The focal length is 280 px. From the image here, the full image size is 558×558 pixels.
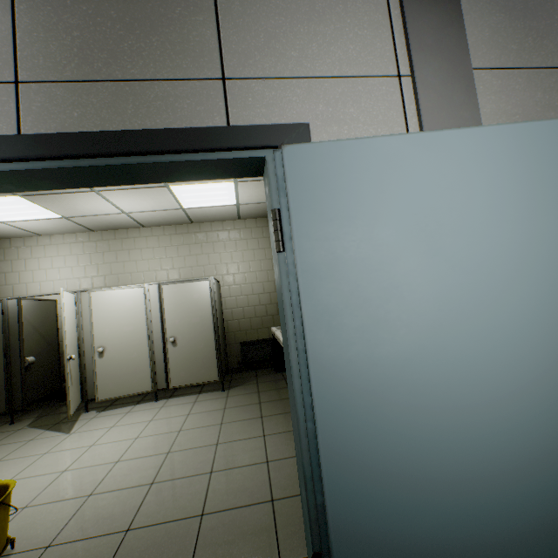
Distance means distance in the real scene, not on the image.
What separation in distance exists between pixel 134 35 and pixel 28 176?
0.74 meters

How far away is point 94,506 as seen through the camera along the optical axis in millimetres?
2199

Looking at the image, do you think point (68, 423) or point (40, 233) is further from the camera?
point (40, 233)

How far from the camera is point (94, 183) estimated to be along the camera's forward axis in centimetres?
126

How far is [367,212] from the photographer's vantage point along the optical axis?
1.10 meters

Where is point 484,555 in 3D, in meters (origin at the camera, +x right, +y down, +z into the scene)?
(0.75, 1.01, 1.02)

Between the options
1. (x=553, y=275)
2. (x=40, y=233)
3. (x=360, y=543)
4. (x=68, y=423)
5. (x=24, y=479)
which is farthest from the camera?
(x=40, y=233)

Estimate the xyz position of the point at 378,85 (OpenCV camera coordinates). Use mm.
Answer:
(463, -899, 1293)

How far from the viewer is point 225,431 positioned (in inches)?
128

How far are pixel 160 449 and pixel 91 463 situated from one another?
0.68m

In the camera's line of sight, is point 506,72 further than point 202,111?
Yes

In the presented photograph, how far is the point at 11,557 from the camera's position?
1.80m

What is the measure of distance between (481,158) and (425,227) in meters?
0.38

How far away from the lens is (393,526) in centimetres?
102

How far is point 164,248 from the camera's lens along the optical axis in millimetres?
5992

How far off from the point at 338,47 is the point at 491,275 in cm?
120

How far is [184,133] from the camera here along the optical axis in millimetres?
1147

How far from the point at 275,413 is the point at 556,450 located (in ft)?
9.68

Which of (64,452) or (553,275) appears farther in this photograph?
(64,452)

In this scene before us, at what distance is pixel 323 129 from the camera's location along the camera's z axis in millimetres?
1242

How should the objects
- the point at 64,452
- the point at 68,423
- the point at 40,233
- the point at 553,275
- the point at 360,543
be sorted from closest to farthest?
the point at 360,543 → the point at 553,275 → the point at 64,452 → the point at 68,423 → the point at 40,233

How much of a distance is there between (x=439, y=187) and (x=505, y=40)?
100 cm

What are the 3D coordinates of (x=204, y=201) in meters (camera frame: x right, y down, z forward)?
(-1.31, -1.35, 4.90)
